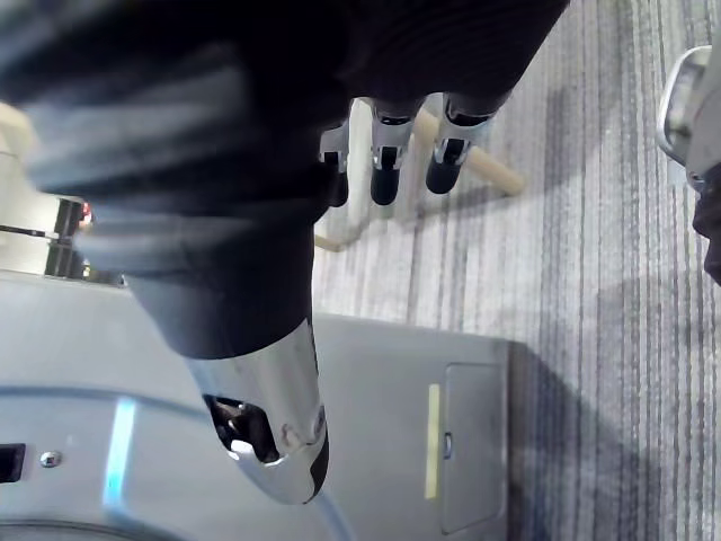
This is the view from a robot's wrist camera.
Between the spot at pixel (447, 369) and the spot at pixel (268, 321), the one closer to the camera is the spot at pixel (268, 321).
Seen from the camera, of the spot at pixel (92, 206) and the spot at pixel (412, 391) the further one is the spot at pixel (412, 391).
The camera depth at the spot at pixel (428, 480) is 0.348 m.
The distance separating the spot at pixel (447, 369) and the spot at pixel (327, 239) is roughly 0.584 m.
The range from the camera to the spot at pixel (327, 239) is 0.907 m.
The distance from the camera to the spot at pixel (246, 436) is 0.077 m.
